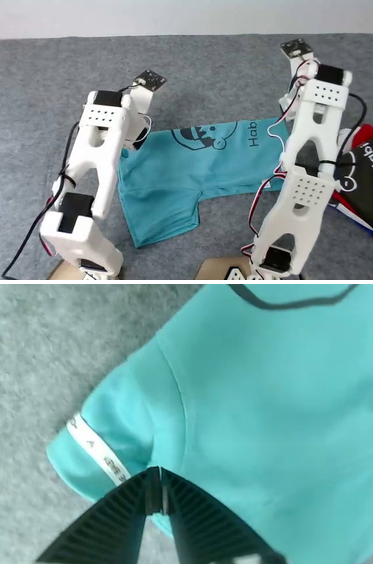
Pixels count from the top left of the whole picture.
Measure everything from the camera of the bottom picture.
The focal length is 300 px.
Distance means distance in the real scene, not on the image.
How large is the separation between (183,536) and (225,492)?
0.239 ft

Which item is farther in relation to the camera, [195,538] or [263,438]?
[263,438]

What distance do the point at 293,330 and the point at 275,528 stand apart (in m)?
0.106

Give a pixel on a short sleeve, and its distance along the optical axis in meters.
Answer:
[119,431], 0.154 meters

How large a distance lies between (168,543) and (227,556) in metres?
0.139

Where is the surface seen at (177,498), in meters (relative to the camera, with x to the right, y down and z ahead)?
(-0.003, 0.028, 0.112)

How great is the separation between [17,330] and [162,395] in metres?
0.089

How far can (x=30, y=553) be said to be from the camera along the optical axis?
0.225 metres

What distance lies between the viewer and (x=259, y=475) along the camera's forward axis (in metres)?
0.163

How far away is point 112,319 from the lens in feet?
0.536

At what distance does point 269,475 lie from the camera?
0.163 m

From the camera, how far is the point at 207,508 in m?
0.105

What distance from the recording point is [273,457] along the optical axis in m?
0.160

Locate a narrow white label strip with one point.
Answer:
[96,450]

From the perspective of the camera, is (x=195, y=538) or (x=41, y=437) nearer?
(x=195, y=538)

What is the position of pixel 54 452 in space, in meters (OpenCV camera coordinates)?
(-0.071, 0.016, 0.159)

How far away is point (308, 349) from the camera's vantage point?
147 millimetres

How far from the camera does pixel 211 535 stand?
3.66 inches
